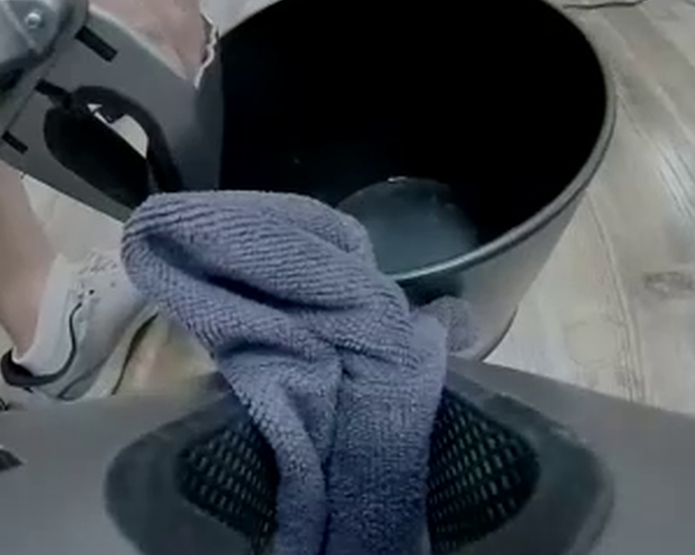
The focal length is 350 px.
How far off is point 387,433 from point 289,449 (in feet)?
0.072

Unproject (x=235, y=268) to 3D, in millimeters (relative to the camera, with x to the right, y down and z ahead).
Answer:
(-25, -1, 77)

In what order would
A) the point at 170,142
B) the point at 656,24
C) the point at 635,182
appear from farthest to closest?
the point at 656,24 → the point at 635,182 → the point at 170,142

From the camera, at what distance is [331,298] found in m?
0.082

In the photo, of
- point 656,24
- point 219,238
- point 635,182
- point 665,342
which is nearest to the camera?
point 219,238

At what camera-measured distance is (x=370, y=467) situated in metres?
0.084

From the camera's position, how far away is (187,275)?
0.079 meters

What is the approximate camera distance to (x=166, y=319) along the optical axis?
40.4 cm

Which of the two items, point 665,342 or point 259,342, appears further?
point 665,342

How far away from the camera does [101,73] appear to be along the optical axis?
89 millimetres

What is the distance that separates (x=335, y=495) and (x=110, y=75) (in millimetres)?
140

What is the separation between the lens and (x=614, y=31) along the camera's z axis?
1.411 feet

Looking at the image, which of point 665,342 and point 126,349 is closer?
point 665,342

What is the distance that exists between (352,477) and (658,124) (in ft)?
1.821

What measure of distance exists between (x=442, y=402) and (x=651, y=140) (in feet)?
1.622

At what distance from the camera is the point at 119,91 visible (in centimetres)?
9.5

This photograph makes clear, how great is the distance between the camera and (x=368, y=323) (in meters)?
0.083

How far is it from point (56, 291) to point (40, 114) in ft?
0.850

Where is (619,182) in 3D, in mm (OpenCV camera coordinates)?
(321, -95, 340)

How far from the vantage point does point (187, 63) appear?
99mm

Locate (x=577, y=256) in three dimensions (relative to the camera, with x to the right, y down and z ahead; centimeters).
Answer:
(23.5, -1.1, 32.6)

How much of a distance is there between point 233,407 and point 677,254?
0.435m

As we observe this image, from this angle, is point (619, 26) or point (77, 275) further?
point (619, 26)
